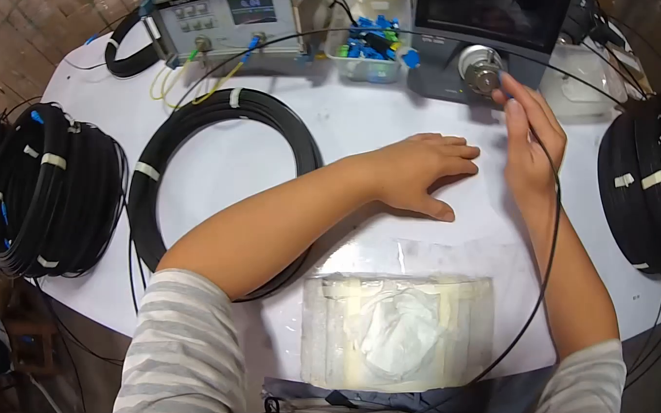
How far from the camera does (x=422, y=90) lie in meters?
0.412

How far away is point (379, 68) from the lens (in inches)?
16.17

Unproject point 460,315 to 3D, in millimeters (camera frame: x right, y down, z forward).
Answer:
(147, 129, 307)

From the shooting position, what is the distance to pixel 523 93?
239mm

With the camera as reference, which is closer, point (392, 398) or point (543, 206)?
point (543, 206)

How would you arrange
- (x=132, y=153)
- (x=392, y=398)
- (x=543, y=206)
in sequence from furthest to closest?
1. (x=132, y=153)
2. (x=392, y=398)
3. (x=543, y=206)

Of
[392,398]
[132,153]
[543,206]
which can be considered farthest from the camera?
[132,153]

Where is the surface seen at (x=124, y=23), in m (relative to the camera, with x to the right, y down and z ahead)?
(-0.568, -0.468, 0.546)

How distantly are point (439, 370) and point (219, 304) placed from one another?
24.9 centimetres

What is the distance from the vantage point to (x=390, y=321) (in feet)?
1.013

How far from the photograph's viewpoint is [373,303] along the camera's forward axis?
12.54 inches

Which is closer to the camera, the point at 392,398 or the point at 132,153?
the point at 392,398

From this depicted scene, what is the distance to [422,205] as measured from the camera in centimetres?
33.5

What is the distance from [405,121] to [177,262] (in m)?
0.350

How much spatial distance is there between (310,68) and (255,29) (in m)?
0.120

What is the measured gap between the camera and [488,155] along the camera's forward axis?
0.383m

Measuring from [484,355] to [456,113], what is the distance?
1.139 ft

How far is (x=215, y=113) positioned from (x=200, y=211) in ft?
0.495

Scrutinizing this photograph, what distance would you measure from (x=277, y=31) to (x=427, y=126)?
260mm

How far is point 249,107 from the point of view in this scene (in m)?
0.416

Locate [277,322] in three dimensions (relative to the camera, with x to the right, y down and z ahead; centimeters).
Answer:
(-6.8, 14.9, 36.0)

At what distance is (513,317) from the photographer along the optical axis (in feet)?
1.047
